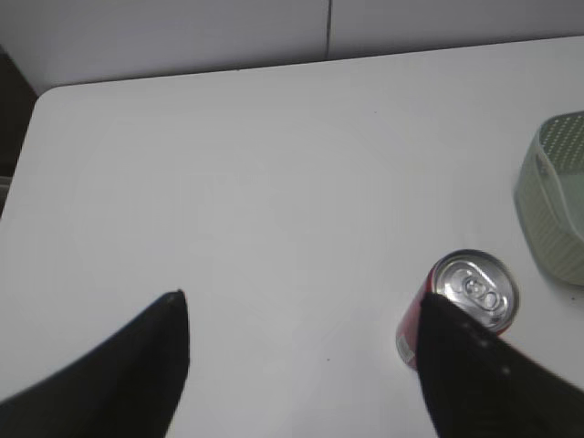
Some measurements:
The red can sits 215 mm from the gripper's fingertips.
